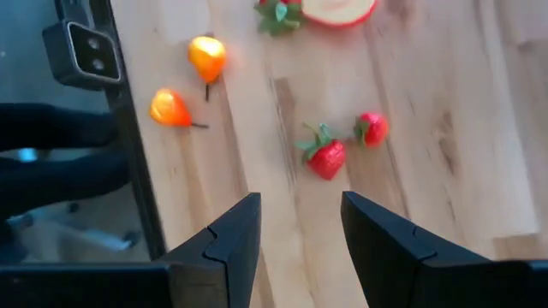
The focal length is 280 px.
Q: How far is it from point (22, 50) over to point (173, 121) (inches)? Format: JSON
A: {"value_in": 51.0}
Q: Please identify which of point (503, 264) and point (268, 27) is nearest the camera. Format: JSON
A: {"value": "point (503, 264)"}
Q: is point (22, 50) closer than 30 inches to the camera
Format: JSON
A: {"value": false}
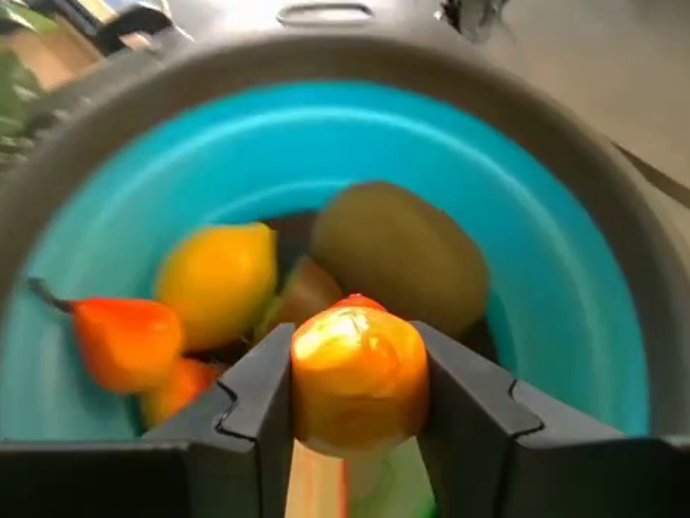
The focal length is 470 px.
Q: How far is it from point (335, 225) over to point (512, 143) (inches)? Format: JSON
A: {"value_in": 2.6}
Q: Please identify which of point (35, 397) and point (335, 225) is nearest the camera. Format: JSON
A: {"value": "point (35, 397)"}
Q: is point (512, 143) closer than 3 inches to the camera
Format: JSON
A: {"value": false}
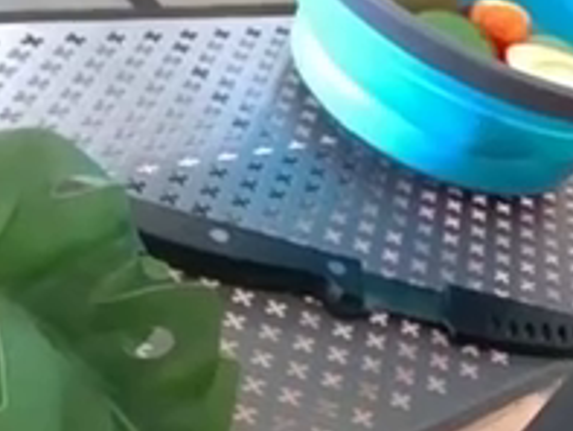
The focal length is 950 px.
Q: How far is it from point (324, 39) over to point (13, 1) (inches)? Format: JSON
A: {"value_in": 75.0}
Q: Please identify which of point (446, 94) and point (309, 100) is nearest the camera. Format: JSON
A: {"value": "point (446, 94)"}
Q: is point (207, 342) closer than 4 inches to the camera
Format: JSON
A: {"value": false}
